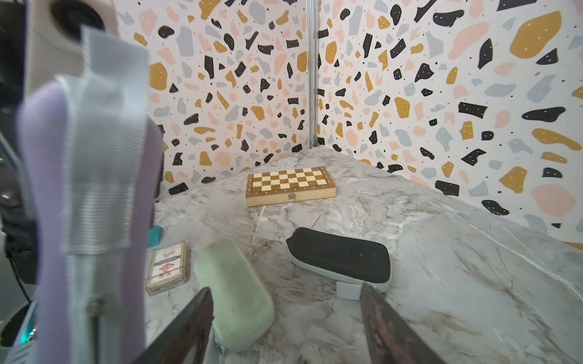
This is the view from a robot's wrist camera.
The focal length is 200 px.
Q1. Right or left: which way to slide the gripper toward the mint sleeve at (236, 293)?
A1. To grasp the mint sleeve at (236, 293), the jaws have to slide left.

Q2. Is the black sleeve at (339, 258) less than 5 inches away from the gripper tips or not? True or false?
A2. false

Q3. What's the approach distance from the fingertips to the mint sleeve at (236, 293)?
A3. The forward offset of the mint sleeve at (236, 293) from the gripper's fingertips along the approach axis is 5.3 inches.

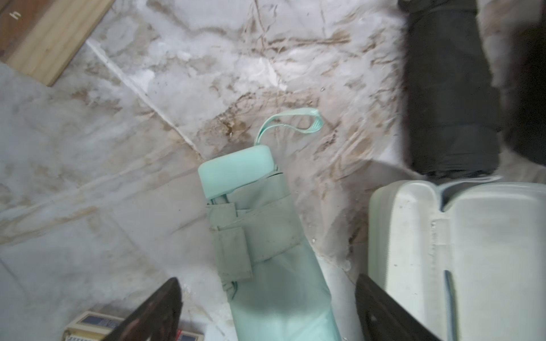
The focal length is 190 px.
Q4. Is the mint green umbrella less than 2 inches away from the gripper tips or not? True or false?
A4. true

